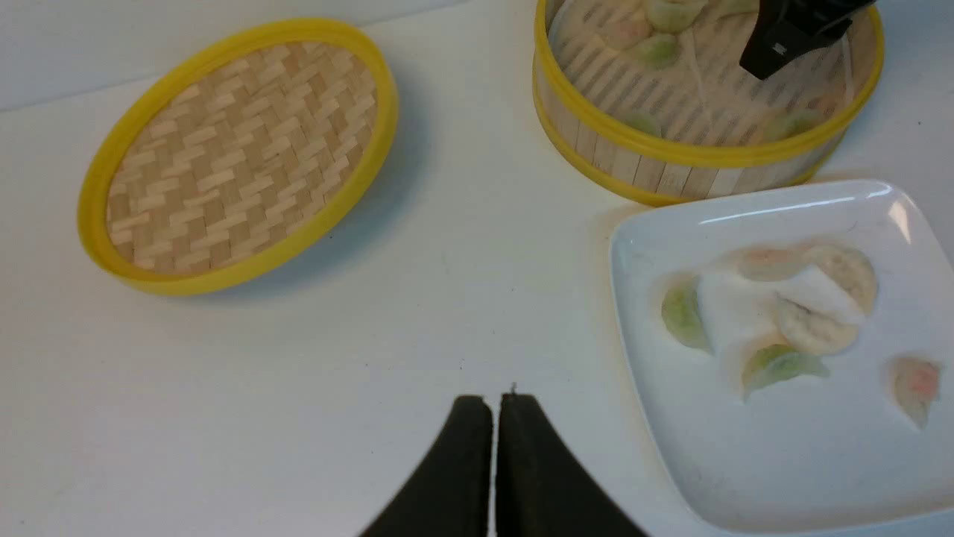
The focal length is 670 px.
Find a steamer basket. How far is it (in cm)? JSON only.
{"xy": [240, 159], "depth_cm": 52.9}
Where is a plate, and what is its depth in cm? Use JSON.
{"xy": [809, 459], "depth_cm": 42.9}
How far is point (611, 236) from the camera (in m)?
0.480
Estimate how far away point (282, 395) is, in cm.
45.8
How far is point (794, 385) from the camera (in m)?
0.451
